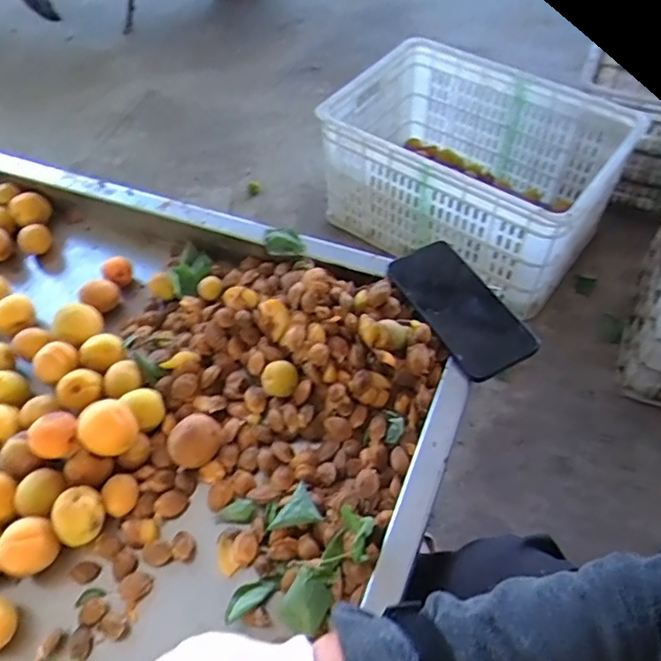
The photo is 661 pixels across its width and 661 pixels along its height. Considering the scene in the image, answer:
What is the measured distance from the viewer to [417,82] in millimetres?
1366

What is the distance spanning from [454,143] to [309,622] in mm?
1224

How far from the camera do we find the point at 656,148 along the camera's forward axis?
3.988 feet

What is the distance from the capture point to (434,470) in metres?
0.48

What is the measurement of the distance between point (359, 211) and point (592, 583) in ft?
3.38

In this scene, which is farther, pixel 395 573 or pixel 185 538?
pixel 185 538

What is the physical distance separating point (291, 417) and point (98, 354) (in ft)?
0.69

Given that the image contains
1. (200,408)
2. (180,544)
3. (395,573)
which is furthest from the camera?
(200,408)

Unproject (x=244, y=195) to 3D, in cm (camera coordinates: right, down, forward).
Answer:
(-20.9, -33.0, 140.0)

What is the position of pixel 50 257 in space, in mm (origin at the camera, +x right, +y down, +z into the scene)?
(-357, -94, 737)

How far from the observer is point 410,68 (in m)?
1.30

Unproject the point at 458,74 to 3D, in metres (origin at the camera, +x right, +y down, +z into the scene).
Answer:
(0.294, -0.586, 1.311)

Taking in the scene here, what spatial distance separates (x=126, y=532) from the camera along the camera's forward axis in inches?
20.45

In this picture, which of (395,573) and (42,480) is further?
(42,480)

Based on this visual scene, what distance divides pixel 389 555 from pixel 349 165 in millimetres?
888

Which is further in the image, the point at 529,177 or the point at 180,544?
the point at 529,177

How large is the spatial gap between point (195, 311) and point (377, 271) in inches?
8.00

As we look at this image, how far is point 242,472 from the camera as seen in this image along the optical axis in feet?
1.77

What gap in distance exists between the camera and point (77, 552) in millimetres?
519

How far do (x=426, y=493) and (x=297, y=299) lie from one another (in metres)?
0.23

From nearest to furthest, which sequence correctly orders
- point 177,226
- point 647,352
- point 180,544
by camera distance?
point 180,544, point 177,226, point 647,352

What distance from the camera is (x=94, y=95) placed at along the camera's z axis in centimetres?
164.3

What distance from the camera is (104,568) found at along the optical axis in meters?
0.51
